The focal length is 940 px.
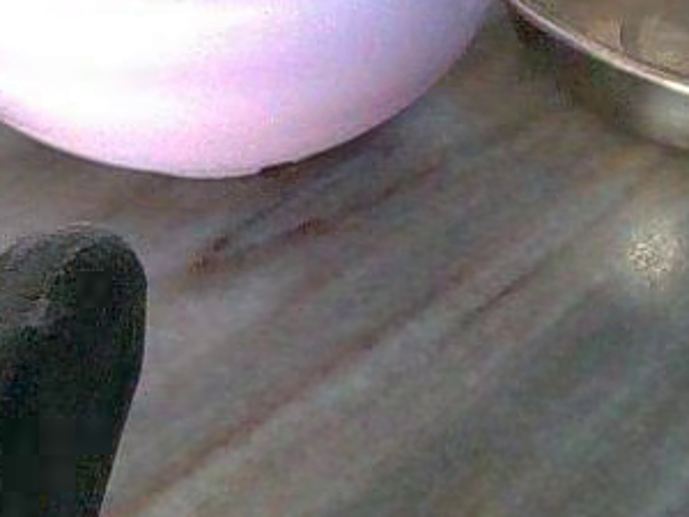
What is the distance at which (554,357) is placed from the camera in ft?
0.54

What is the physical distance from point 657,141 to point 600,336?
6.4 centimetres

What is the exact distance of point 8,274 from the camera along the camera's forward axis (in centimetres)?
8.5

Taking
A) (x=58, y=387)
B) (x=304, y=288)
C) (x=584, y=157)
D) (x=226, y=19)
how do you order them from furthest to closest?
1. (x=584, y=157)
2. (x=304, y=288)
3. (x=226, y=19)
4. (x=58, y=387)

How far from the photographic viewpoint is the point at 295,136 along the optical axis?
17.7 centimetres

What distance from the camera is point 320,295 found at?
0.580 ft

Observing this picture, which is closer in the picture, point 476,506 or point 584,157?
point 476,506

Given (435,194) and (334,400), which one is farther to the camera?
(435,194)

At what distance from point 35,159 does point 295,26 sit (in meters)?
0.09

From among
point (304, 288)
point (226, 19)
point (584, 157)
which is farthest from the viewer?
point (584, 157)

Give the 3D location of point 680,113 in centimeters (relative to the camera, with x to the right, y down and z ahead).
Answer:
(7.3, -3.1, 19.8)

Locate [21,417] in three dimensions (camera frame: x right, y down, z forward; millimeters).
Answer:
(-24, 12, 71)

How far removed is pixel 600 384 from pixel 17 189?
5.04 inches

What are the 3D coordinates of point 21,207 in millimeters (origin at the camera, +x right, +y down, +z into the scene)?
(-68, -11, 198)

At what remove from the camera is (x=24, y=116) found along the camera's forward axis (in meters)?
0.17

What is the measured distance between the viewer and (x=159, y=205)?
0.20 meters

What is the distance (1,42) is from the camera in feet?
0.51

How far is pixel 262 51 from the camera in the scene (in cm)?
15.1

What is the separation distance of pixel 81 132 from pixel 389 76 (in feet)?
0.19

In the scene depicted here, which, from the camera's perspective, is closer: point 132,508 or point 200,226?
point 132,508

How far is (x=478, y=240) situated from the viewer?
0.614 feet

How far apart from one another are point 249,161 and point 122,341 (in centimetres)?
9.2

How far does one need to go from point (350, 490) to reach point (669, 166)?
10.9 centimetres
